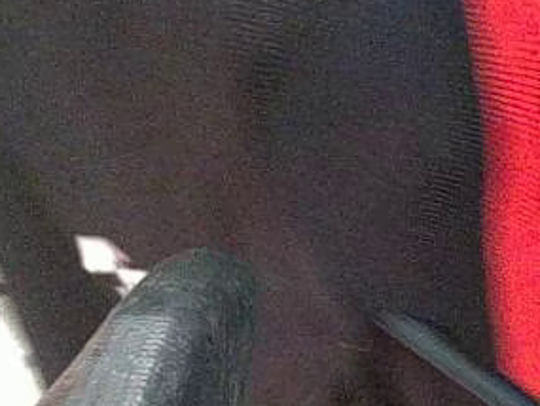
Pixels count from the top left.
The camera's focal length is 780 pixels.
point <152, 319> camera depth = 7.7cm.
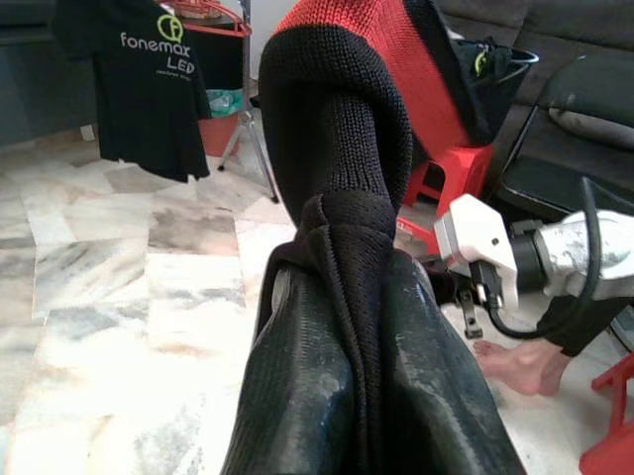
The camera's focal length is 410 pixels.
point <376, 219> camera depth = 7.7cm.
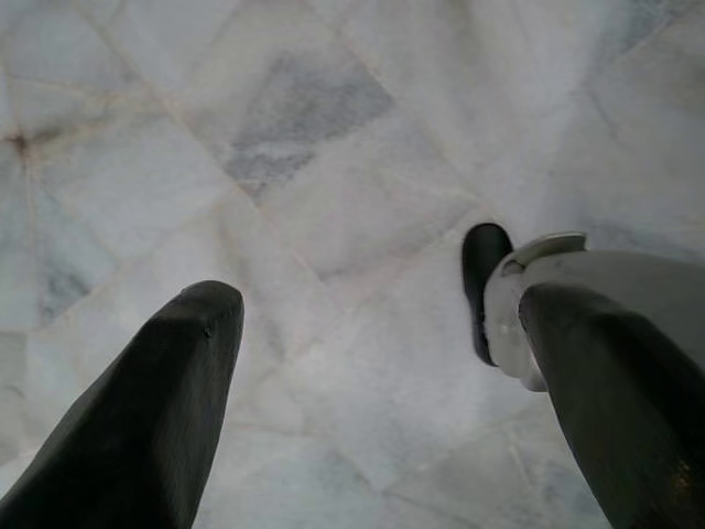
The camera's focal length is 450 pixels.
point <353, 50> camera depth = 60.3cm.
